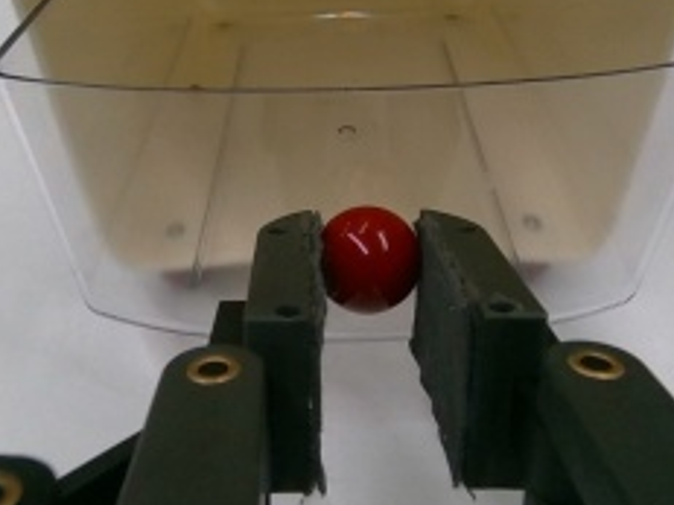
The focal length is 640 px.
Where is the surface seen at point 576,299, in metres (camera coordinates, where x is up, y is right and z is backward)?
(-0.012, 0.062, -0.168)

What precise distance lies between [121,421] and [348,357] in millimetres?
56

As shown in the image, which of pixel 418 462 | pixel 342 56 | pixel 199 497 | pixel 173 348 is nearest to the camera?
pixel 199 497

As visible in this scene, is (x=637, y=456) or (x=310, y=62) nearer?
(x=637, y=456)

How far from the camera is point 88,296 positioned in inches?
6.71

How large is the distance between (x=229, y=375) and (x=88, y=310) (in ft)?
0.392

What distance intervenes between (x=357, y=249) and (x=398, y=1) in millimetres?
222

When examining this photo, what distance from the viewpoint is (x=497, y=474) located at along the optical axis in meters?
0.080

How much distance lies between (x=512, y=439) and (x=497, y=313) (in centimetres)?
1.6

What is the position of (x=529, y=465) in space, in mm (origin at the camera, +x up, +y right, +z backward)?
(-25, 23, -77)

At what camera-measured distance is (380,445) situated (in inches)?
5.67

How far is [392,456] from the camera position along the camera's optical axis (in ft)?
0.466

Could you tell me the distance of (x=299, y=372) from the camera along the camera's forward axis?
0.073 meters

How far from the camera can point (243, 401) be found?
0.208 ft

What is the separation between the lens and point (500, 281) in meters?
0.081

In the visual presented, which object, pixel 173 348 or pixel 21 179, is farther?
pixel 21 179

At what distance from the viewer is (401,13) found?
28.9cm

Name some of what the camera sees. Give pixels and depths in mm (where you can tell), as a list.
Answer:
- clear tray [634,162]
- red ball [369,258]: 98 mm
